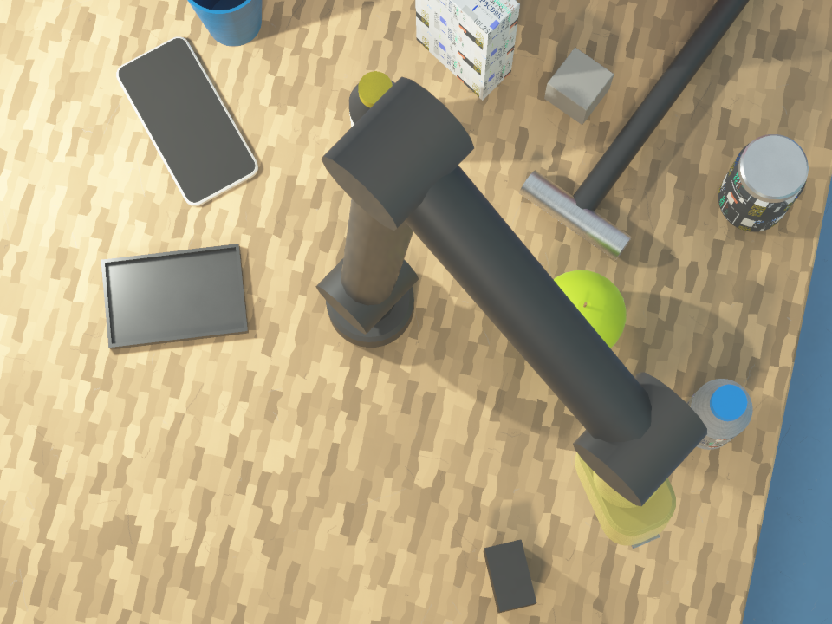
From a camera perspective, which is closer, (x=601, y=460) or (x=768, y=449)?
(x=601, y=460)

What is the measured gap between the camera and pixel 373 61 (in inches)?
65.13

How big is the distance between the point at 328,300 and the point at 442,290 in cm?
13.5

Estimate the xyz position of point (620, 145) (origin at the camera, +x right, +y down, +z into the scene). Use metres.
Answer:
(0.191, -0.156, 1.609)

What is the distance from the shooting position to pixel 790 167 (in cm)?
151.3

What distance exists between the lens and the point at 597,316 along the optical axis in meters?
1.53

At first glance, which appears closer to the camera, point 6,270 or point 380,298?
point 380,298

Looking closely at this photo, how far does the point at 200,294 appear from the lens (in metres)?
1.61

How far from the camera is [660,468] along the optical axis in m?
1.14

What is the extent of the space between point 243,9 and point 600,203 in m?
0.37

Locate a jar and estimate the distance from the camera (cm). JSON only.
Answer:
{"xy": [763, 183], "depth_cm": 151.0}

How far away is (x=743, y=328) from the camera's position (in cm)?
159.7

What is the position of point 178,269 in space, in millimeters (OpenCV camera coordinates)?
(-223, -40, 1611)

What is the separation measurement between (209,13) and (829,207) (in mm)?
1010

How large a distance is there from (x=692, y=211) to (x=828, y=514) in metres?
0.69

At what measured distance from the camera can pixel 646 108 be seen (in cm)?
161.6

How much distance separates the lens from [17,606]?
155.2 cm

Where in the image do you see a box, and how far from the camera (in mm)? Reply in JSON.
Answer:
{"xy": [471, 38], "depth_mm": 1520}

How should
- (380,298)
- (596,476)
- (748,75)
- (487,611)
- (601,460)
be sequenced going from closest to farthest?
(601,460) → (596,476) → (380,298) → (487,611) → (748,75)
